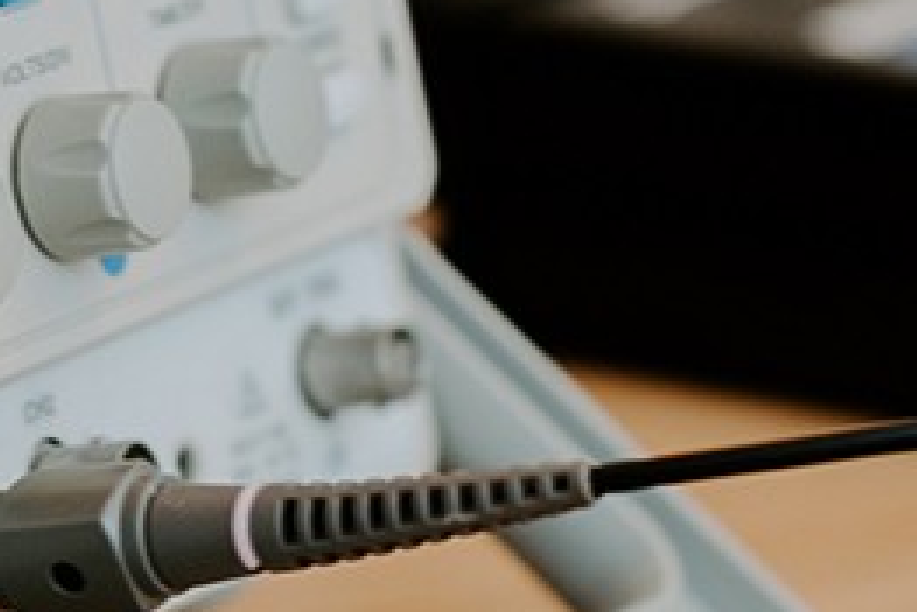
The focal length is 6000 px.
The large gray knob at <103, 173> is approximately 0.6 inches in width.
Measured in 3D, the distance from the ribbed probe grip at <404, 512> to the large gray knob at <103, 173> is 1.8 inches.
In real life, the ribbed probe grip is about 1.2 inches long.
